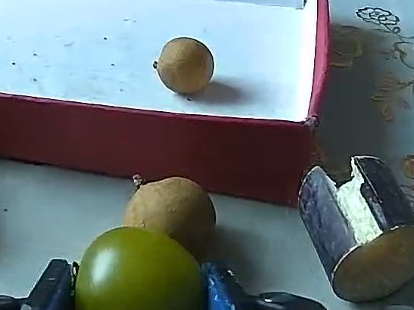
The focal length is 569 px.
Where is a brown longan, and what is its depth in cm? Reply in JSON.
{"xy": [171, 208], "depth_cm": 16.6}
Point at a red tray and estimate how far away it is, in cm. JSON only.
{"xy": [21, 111], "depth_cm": 20.2}
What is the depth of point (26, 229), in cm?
19.2
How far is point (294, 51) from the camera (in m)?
0.293
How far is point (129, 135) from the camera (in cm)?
19.6
